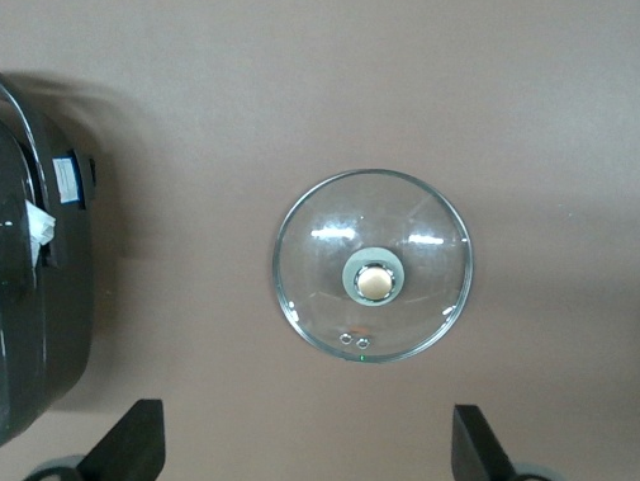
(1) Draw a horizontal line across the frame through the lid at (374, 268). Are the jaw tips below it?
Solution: Yes.
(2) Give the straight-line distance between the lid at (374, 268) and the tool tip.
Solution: 38.3 centimeters.
